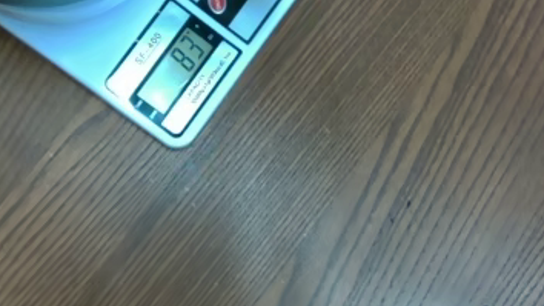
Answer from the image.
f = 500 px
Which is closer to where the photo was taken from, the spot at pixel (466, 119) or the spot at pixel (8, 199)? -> The spot at pixel (8, 199)
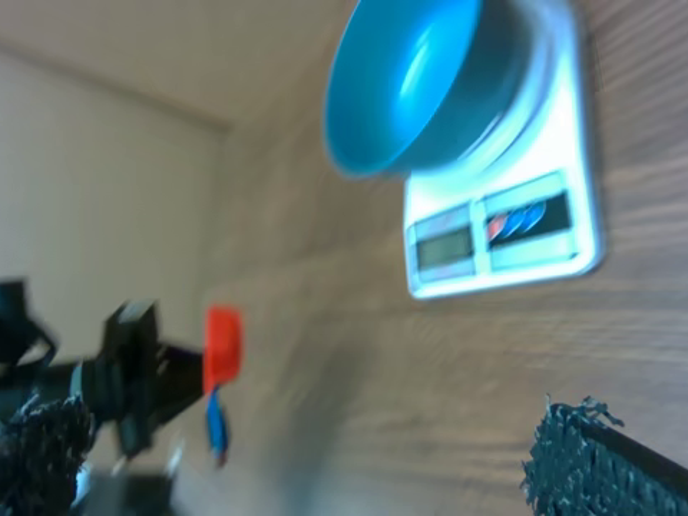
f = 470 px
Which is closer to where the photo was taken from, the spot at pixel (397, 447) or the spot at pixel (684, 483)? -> The spot at pixel (684, 483)
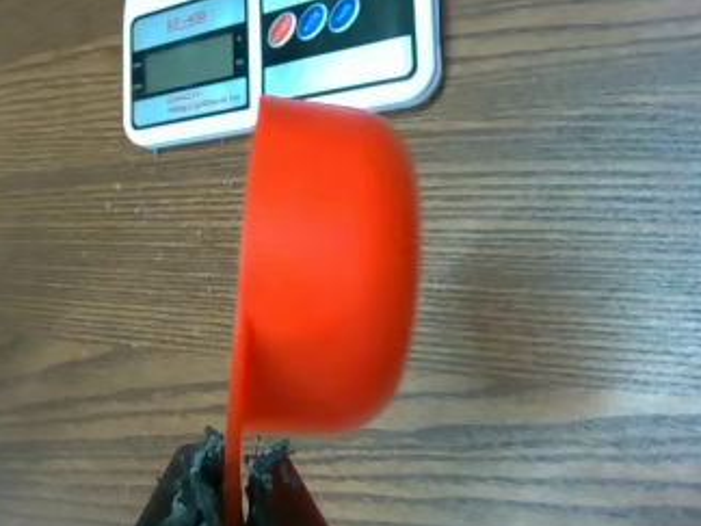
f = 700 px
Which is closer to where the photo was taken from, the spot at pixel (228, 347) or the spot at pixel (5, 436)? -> The spot at pixel (228, 347)
